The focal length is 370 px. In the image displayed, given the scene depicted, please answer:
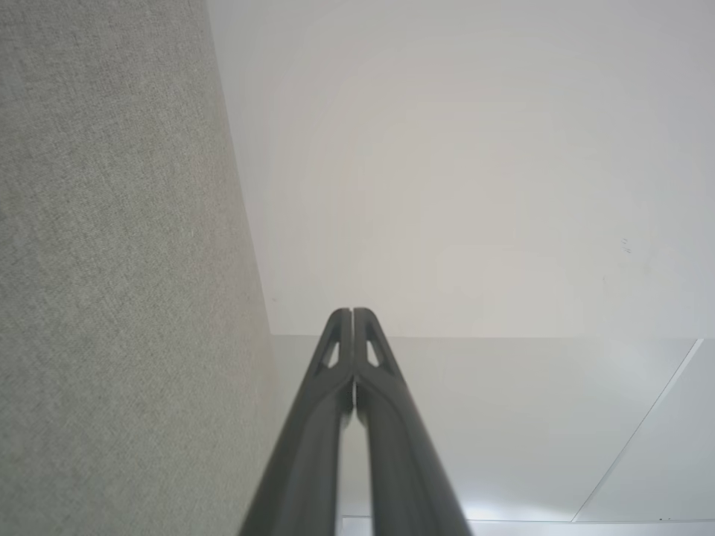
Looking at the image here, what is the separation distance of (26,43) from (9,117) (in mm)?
32

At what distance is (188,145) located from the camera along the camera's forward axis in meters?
0.255

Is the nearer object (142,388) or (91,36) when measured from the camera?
(91,36)

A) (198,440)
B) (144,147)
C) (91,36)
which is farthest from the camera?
(198,440)

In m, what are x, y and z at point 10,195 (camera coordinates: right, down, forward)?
(-0.128, -0.027, 0.128)

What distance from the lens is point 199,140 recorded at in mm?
275

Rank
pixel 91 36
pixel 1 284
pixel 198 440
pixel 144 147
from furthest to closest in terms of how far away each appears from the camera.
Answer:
1. pixel 198 440
2. pixel 144 147
3. pixel 91 36
4. pixel 1 284

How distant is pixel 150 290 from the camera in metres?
0.213

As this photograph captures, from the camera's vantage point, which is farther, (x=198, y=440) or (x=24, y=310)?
(x=198, y=440)

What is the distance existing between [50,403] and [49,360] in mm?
18

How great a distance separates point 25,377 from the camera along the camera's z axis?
13.8cm

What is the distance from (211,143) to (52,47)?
16.1 cm

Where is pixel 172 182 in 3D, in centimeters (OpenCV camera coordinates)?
(-12.1, -5.6, 23.4)

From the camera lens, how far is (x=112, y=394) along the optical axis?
0.185 metres

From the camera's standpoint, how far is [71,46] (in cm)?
14.9

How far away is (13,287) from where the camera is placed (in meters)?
0.131

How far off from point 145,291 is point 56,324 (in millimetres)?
60

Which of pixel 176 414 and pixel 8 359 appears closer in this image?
pixel 8 359

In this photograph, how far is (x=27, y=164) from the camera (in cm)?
13.3

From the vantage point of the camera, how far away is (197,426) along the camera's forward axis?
280 millimetres

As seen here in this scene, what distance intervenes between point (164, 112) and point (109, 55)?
5.2 centimetres

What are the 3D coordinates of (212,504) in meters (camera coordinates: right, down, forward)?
(-0.125, 0.204, 0.313)

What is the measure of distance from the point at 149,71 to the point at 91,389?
17.9 cm
